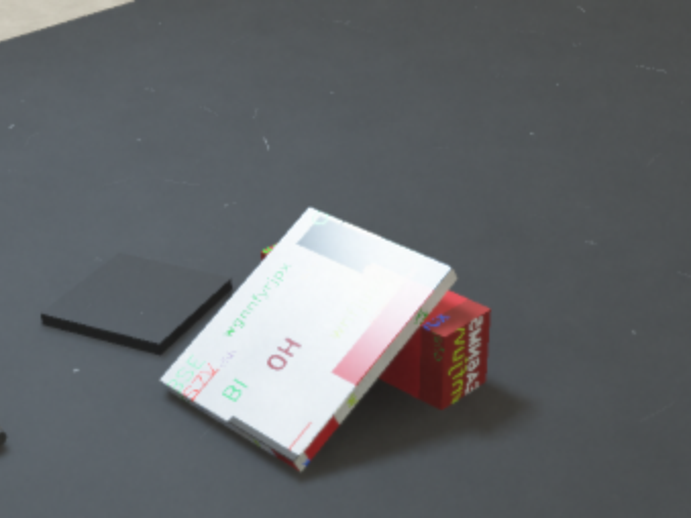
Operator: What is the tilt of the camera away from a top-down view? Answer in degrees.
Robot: 62 deg.
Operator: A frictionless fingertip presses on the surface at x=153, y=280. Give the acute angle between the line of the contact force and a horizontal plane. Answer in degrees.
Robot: 90 deg.
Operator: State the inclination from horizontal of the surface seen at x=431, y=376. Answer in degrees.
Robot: 90 deg.
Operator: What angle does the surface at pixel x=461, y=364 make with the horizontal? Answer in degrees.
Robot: 90 deg.
